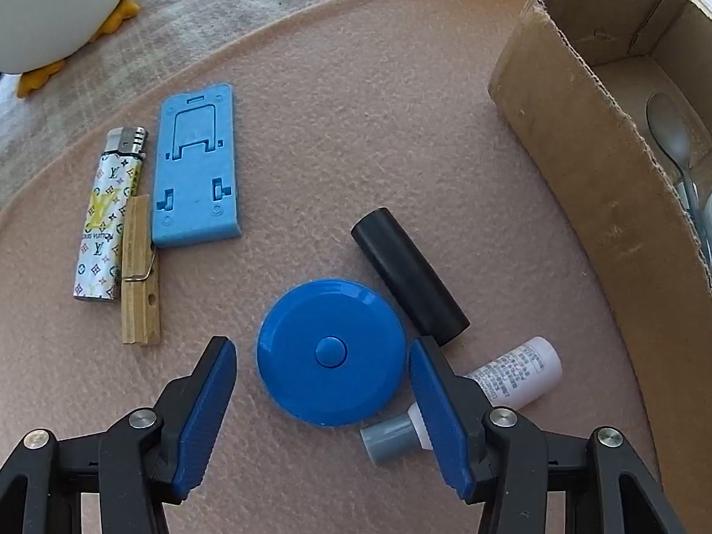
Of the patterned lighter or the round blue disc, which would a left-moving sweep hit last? The patterned lighter.
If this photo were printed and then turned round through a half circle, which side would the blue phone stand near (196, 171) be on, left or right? Right.
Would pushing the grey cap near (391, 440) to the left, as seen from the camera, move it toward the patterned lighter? Yes.
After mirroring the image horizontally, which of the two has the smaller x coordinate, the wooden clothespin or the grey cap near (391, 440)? The grey cap.
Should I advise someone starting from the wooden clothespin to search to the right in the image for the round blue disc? Yes.
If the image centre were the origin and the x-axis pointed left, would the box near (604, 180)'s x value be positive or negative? Negative.
